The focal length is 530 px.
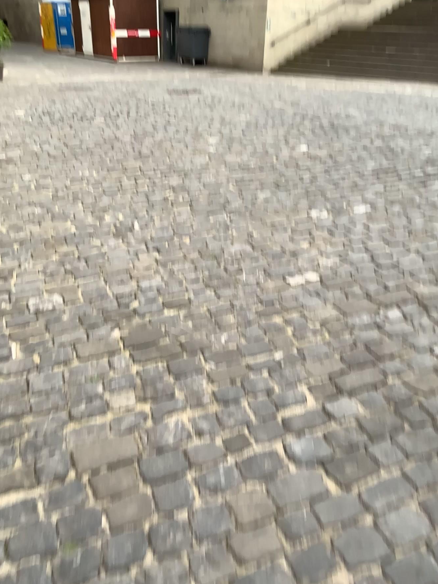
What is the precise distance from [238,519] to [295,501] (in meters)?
0.19

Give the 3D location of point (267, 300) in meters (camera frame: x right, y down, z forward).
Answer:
(0.26, 0.05, 2.82)

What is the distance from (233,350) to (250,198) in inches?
89.0

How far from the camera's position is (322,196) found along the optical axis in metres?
4.45

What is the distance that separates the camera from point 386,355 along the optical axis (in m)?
2.35

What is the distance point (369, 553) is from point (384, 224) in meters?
2.77

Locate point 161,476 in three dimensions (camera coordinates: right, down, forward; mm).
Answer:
(-190, 612, 1748)

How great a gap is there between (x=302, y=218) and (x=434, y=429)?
2.29 metres

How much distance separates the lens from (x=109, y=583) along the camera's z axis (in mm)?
1415

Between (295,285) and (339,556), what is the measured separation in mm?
1691

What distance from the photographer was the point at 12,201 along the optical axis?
167 inches

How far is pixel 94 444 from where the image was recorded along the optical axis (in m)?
1.87

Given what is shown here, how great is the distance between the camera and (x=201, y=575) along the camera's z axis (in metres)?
1.43

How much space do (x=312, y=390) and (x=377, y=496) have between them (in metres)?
0.55

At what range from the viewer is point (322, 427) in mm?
1945

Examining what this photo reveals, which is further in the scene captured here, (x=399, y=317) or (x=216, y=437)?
(x=399, y=317)

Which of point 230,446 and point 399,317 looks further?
point 399,317

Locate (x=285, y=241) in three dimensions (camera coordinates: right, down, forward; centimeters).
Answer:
(45, -34, 356)

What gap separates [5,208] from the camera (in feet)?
13.4

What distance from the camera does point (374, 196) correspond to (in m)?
4.44
